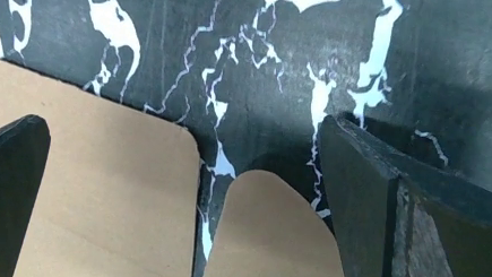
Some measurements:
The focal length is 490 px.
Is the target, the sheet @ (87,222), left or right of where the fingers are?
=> Left
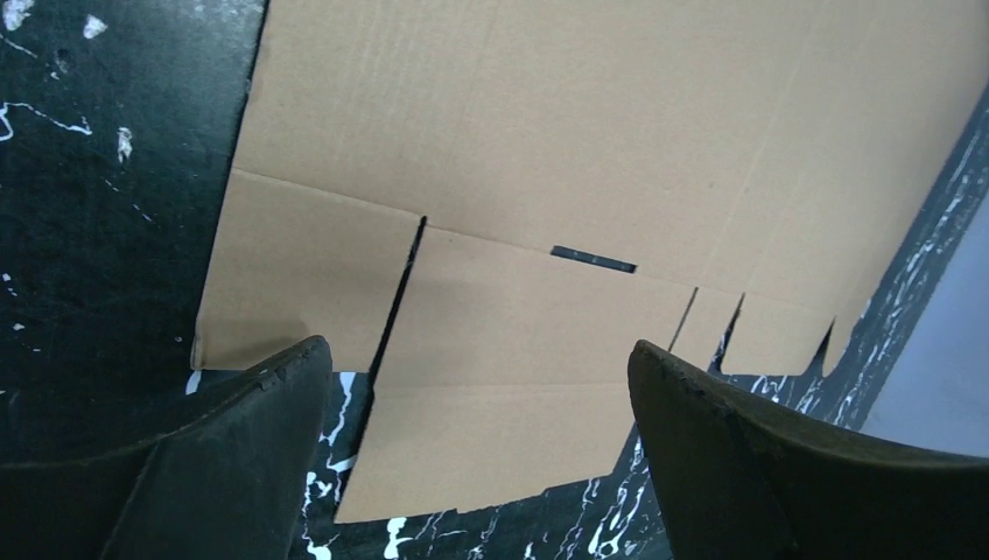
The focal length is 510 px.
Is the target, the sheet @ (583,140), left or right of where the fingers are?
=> Right
